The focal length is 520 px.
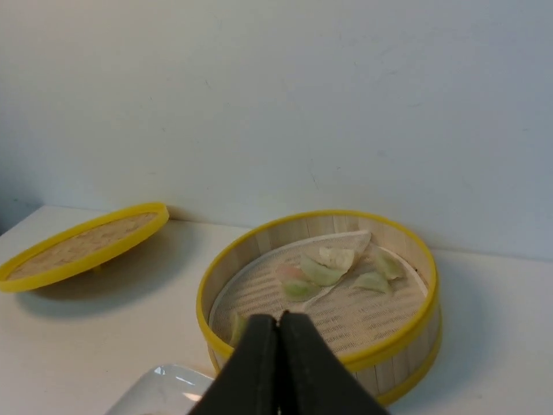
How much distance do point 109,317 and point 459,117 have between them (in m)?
0.511

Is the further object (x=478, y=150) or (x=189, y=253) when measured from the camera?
(x=189, y=253)

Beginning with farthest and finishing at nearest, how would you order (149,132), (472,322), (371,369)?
1. (149,132)
2. (472,322)
3. (371,369)

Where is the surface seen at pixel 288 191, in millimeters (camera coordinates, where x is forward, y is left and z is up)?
(730, -17, 23)

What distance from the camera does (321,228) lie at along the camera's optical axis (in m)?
0.687

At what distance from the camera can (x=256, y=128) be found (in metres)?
0.692

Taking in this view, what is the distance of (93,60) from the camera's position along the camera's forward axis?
2.436 feet

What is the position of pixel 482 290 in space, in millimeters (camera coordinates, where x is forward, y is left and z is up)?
(617, -239, -96)

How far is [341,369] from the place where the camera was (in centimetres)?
8.9

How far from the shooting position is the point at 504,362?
52.0 cm

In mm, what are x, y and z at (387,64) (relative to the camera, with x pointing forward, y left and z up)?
(570, -119, 154)

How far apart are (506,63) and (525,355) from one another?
28.7 cm

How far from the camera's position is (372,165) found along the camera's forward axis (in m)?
0.650

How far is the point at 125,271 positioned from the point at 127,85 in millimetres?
281

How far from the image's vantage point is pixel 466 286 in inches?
24.72

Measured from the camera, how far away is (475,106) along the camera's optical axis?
55.7cm

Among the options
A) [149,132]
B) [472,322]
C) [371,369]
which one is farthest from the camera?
[149,132]

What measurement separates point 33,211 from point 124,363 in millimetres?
560

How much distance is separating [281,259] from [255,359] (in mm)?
594

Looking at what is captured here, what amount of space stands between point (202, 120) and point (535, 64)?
408 millimetres

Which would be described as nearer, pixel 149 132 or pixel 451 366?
pixel 451 366

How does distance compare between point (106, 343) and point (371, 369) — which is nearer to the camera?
point (371, 369)

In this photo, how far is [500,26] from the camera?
504 millimetres
